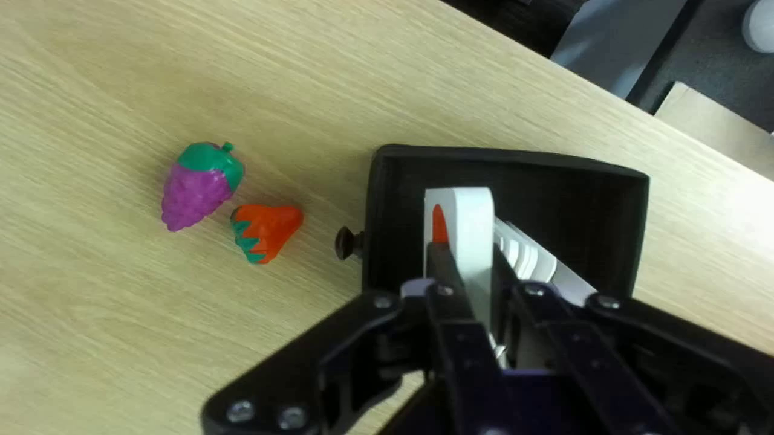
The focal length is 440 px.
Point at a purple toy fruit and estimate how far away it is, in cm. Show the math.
Location: (205, 174)
Opposite edges: (162, 211), (230, 154)
Size in pixels = √((230 - 162)² + (211 - 154)²) = 89 px
Physical size ≈ 6.5 cm
Distance from the camera = focal length × physical size / size in pixels = 440 × 6.5 / 89 = 32.1 cm
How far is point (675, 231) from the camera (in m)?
0.34
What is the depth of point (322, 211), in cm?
34.5
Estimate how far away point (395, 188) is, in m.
0.33
